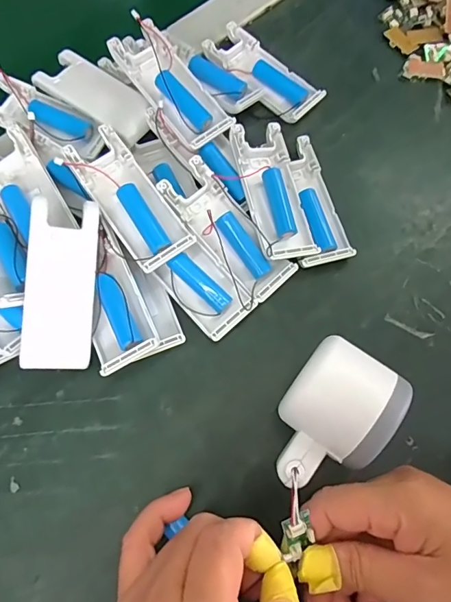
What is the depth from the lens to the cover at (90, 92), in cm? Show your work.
Edges: (37, 71), (140, 138)
True span across the line of sight ≈ 9.5 cm
Apparent span = √((140 - 37)² + (138 - 71)²) = 123 px
Focal length ≈ 450 px
Distance from the camera = focal length · true span / apparent span = 450 · 9.5 / 123 = 34.8 cm
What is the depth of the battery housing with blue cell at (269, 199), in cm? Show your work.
Edges: (239, 123), (283, 259)
True span across the line of sight ≈ 10.2 cm
Apparent span = √((283 - 239)² + (259 - 123)²) = 143 px
Distance from the camera = focal length · true span / apparent span = 450 · 10.2 / 143 = 32.1 cm
